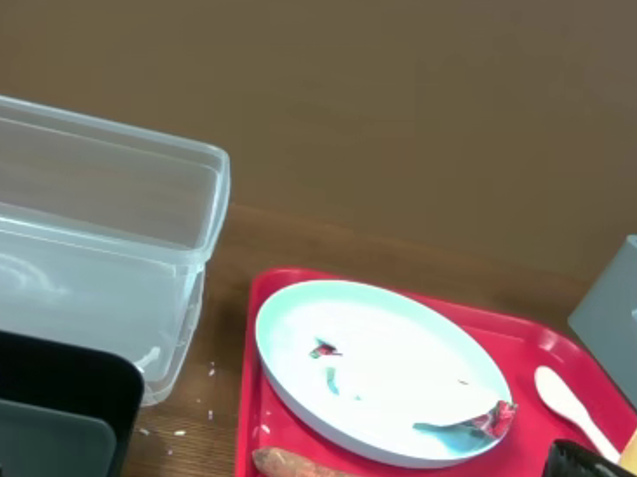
> Would packing the white spoon at (554,390) away shrink the tally of items right of the gripper in the camera's view?
yes
> Is the gripper's left side, from the camera's view, the side facing the white spoon at (554,390)?
no
